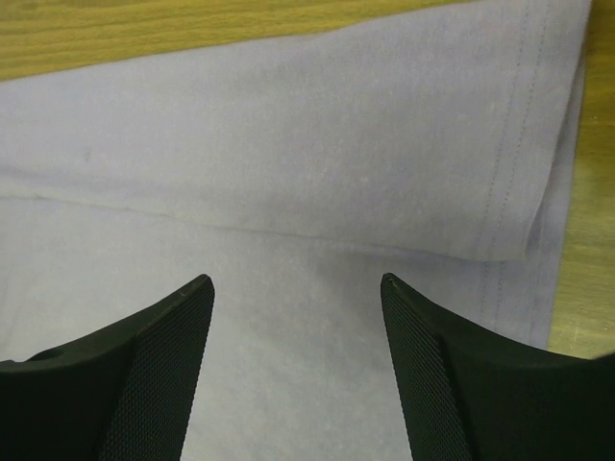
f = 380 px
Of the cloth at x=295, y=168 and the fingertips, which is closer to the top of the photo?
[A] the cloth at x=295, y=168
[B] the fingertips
[A] the cloth at x=295, y=168
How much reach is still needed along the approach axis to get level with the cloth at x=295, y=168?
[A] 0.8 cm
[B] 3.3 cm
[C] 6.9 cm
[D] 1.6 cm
[C] 6.9 cm
